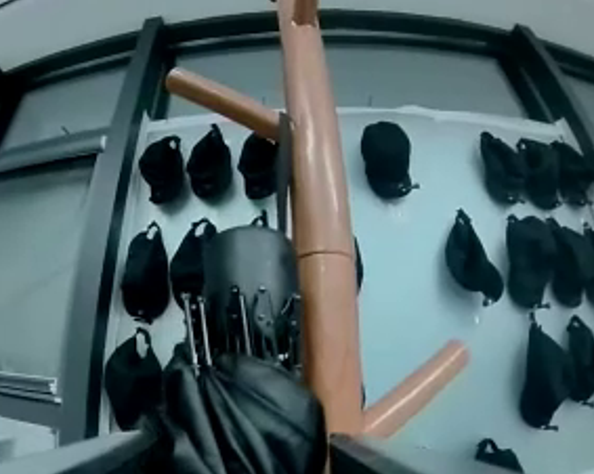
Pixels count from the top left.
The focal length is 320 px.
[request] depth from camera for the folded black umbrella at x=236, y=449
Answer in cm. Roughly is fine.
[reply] Roughly 8 centimetres.
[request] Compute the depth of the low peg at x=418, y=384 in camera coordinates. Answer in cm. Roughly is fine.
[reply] Approximately 15 centimetres.
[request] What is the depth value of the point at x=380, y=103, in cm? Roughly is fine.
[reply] 117 centimetres, roughly.
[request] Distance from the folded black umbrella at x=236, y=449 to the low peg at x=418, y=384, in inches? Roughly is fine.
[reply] Approximately 4 inches.
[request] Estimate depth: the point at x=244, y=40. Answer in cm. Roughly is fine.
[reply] The depth is 129 centimetres.
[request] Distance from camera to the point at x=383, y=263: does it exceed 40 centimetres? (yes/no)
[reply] yes
